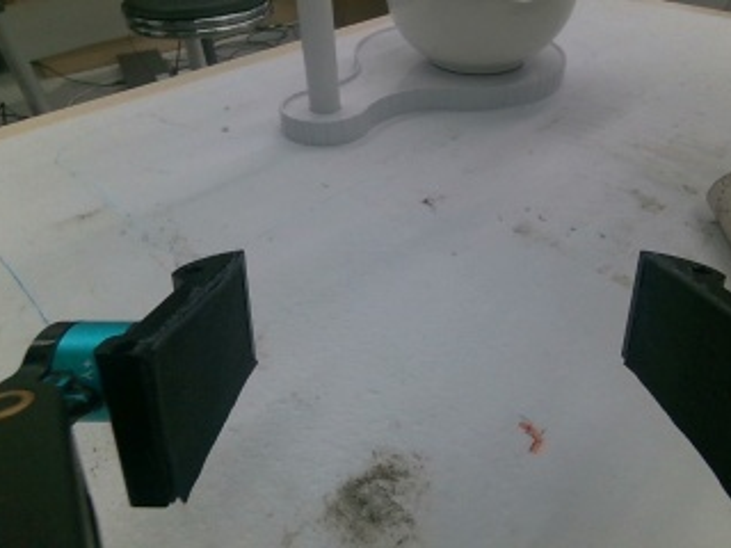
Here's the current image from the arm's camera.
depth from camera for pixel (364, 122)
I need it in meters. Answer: 0.320 meters
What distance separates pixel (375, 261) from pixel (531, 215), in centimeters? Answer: 8.6 centimeters
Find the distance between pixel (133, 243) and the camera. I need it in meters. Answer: 0.246 meters
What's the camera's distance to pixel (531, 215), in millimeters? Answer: 248 millimeters
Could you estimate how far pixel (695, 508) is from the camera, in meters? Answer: 0.138 meters
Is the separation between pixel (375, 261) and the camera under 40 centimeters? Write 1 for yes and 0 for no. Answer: 1
